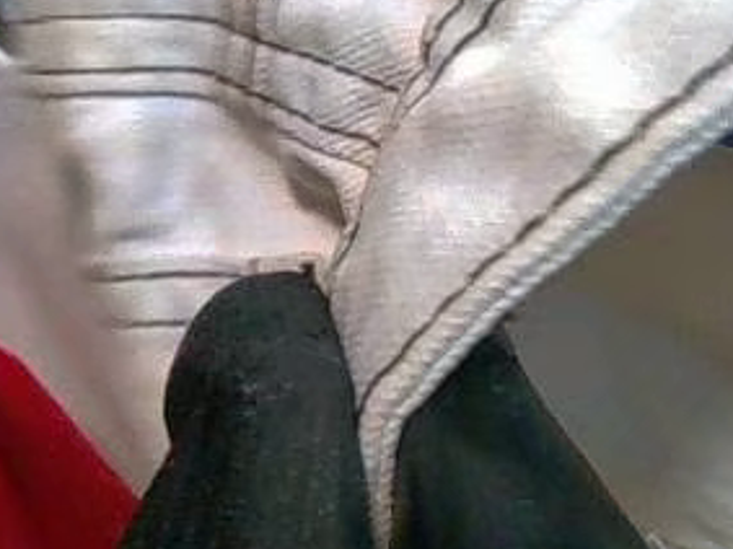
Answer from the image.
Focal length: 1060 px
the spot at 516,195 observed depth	0.074 m
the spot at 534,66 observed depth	0.077 m
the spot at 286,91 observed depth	0.108 m
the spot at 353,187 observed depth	0.102 m
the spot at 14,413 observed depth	0.429 m
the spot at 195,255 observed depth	0.109 m
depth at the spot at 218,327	0.075 m
